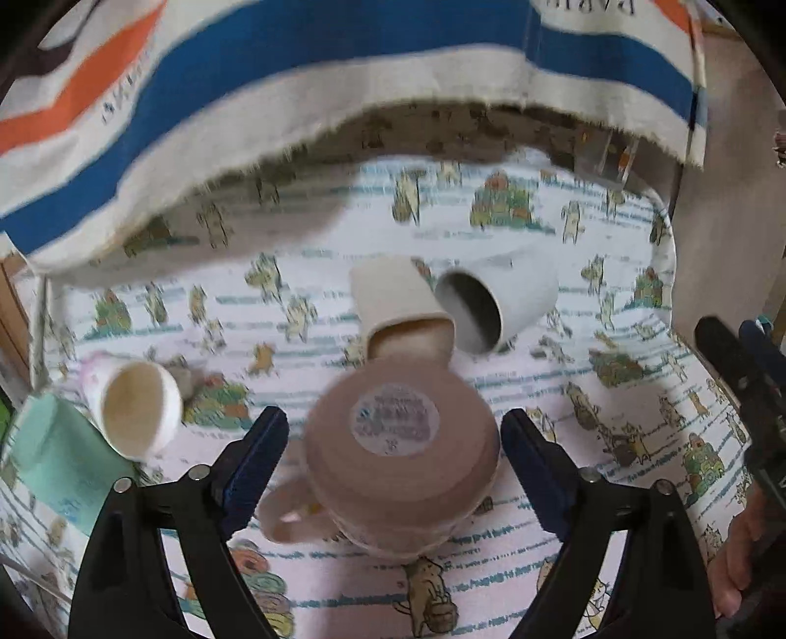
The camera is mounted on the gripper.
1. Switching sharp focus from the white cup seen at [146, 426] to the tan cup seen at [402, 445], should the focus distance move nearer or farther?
nearer
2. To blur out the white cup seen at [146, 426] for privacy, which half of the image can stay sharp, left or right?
right
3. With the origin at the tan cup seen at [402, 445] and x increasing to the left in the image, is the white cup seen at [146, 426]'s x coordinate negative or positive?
positive
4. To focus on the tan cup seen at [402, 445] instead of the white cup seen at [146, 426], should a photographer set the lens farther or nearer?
nearer
